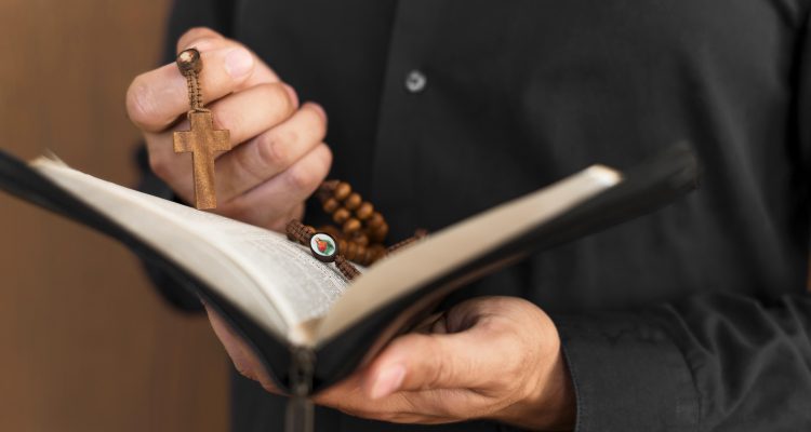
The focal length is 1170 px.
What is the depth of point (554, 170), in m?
0.59
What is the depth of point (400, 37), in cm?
60.1
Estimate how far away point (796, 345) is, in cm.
55.7
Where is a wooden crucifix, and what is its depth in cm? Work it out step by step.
Pixel: (199, 134)
Opposite edges: (190, 50), (208, 207)
Span in the image = sqrt((208 - 190)^2 + (207 - 50)^2) = 158 px
Real span: about 6.8 cm
Distance from the camera = focal length * real span / span in the image = 1170 * 6.8 / 158 = 50.4 cm
